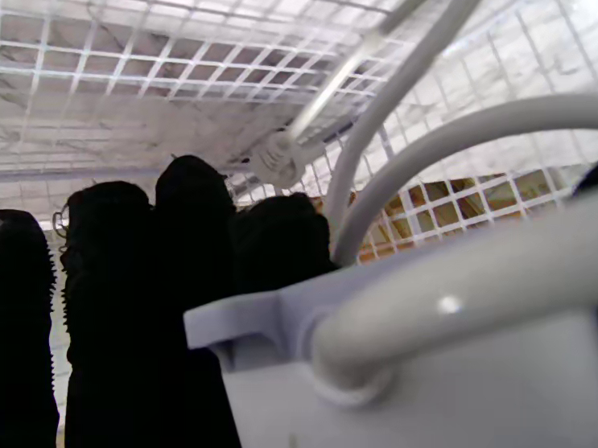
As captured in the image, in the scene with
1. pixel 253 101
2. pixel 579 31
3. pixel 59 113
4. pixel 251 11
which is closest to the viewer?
pixel 251 11

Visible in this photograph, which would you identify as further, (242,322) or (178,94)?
(178,94)

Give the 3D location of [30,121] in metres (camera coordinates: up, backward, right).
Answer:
(0.054, -0.208, -0.140)

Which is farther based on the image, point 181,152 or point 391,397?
point 181,152

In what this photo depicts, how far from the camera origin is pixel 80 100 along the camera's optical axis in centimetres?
20.4

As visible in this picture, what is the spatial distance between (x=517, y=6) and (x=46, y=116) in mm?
252

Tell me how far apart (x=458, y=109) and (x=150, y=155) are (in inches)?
10.08

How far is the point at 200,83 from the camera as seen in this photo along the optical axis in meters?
0.22

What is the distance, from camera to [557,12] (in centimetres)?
26.6

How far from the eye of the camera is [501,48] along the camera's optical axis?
11.61 inches

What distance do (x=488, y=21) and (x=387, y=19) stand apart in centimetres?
6.5

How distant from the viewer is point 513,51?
0.30 m

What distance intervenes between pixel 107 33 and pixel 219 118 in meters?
0.11

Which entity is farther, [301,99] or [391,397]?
[301,99]

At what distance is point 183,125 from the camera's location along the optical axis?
26.6 cm

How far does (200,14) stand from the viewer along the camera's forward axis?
0.17 meters

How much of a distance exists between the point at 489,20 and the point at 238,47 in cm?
14.0

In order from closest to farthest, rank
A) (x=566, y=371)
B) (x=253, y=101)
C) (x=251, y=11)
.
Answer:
1. (x=566, y=371)
2. (x=251, y=11)
3. (x=253, y=101)

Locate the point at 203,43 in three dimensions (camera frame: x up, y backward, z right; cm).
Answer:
(8.2, -19.2, -4.3)

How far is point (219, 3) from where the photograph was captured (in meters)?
0.17

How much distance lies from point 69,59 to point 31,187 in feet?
0.52

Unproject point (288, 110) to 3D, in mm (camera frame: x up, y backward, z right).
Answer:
(74, -290, -8)

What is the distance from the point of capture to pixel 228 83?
23.2 centimetres
